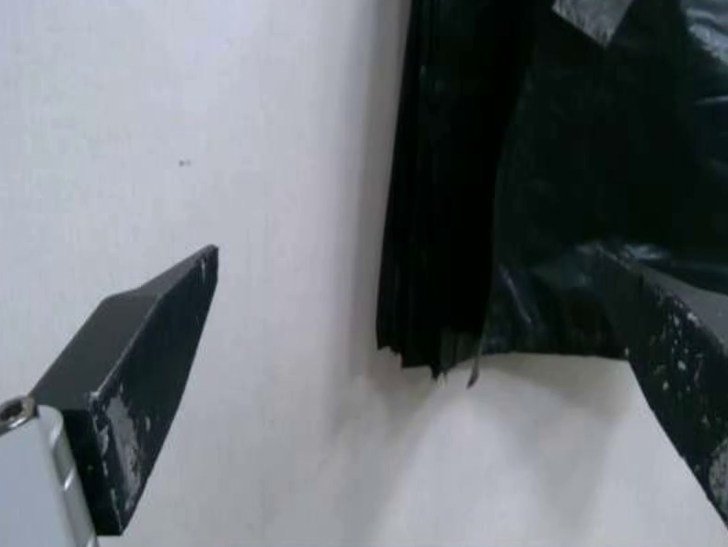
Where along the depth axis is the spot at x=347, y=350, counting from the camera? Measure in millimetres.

That's 392 millimetres.

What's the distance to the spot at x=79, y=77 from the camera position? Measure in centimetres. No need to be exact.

Estimated at 31 centimetres.

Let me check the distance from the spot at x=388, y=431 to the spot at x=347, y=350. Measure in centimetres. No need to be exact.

Best guess: 7 centimetres.

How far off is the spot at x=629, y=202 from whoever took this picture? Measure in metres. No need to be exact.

0.36 metres or so.

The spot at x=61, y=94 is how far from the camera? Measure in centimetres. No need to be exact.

Roughly 31 centimetres.

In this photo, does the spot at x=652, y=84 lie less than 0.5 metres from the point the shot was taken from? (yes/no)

Yes

